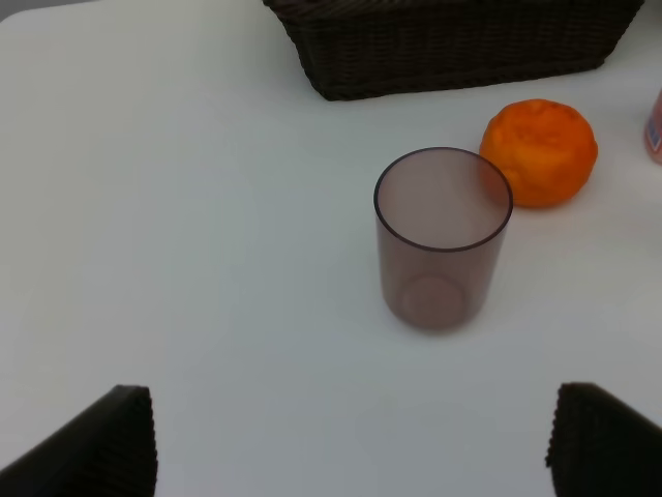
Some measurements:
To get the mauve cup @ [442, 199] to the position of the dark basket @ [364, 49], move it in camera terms 0.041 m left, 0.118 m up and 0.094 m forward.
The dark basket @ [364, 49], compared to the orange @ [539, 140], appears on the left side in the image.
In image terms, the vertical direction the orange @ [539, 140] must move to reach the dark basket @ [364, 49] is up.
